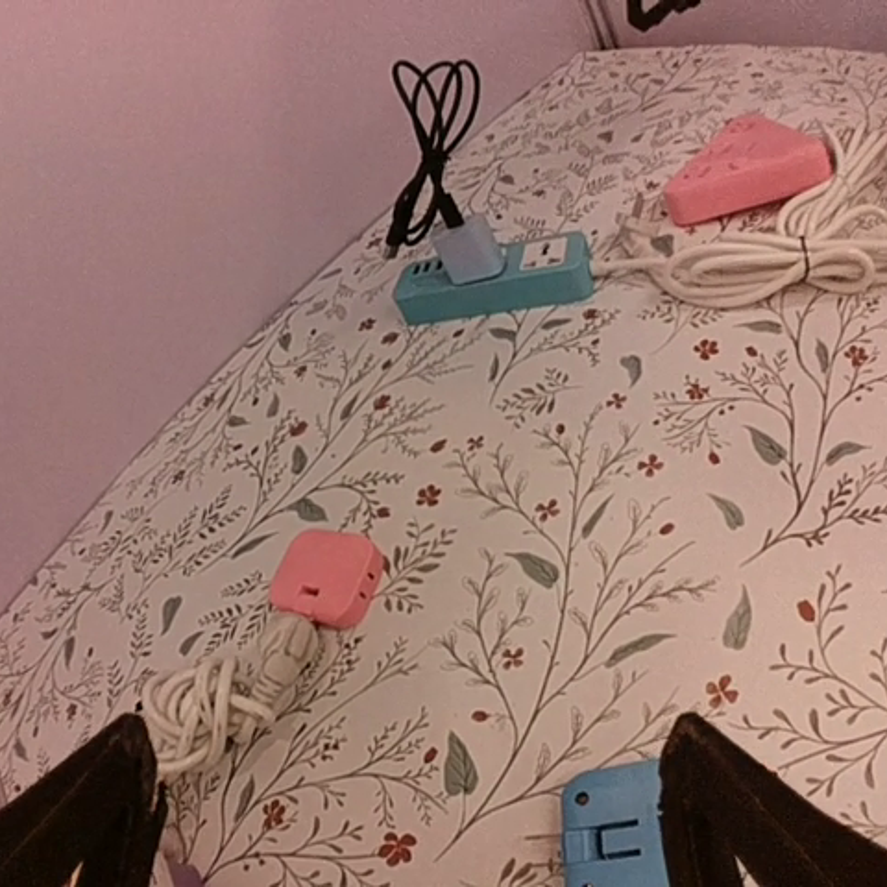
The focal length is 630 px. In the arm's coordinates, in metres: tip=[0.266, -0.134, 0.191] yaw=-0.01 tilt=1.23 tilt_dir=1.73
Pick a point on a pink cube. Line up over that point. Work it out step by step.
Pink cube: pixel (328, 573)
Where the gripper would land: (591, 842)
Error right in the picture ≈ -0.133 m
Error up in the picture ≈ 0.165 m
Picture right, in the arm's axes = (cos(yaw), sin(yaw)) = (cos(-0.01), sin(-0.01)) = (1.000, -0.010)
Picture up, in the arm's axes = (-sin(yaw), cos(yaw)) = (0.010, 1.000)
Move = error right × picture right + error up × picture up = -0.133 × (1.000, -0.010) + 0.165 × (0.010, 1.000) = (-0.131, 0.166) m
New position = tip + move = (0.266, -0.134) + (-0.131, 0.166) = (0.135, 0.032) m
Distance to move = √((-0.131)² + 0.166²) = 0.211 m
Lined up before the move (within 0.02 m)? 0.211 ≥ 0.02, so no
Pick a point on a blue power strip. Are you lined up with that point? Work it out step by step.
Blue power strip: pixel (546, 272)
Where the gripper would land: (591, 842)
Error right in the picture ≈ 0.033 m (as if seen from straight overhead; perspective puts the point's pixel left of the landing spot)
Error up in the picture ≈ 0.359 m
Picture right, in the arm's axes = (cos(yaw), sin(yaw)) = (cos(-0.01), sin(-0.01)) = (1.000, -0.010)
Picture up, in the arm's axes = (-sin(yaw), cos(yaw)) = (0.010, 1.000)
Move = error right × picture right + error up × picture up = 0.033 × (1.000, -0.010) + 0.359 × (0.010, 1.000) = (0.037, 0.359) m
New position = tip + move = (0.266, -0.134) + (0.037, 0.359) = (0.303, 0.225) m
Distance to move = √(0.037² + 0.359²) = 0.361 m
Lined up (within 0.02 m)? 0.361 ≥ 0.02, so no
